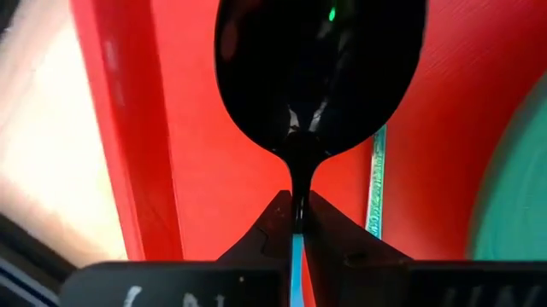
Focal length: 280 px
### How distant is point (x=493, y=183) from point (x=430, y=233)? I need it in cm.
3.8 cm.

### what is distance of point (x=183, y=254) to the camera
I need it in cm.
16.7 cm.

### Report the depth value at point (x=411, y=124). I need it in cm.
12.6 cm.

### How far is point (x=493, y=183) from me, looking through this camera? I need it in cm.
12.9 cm.

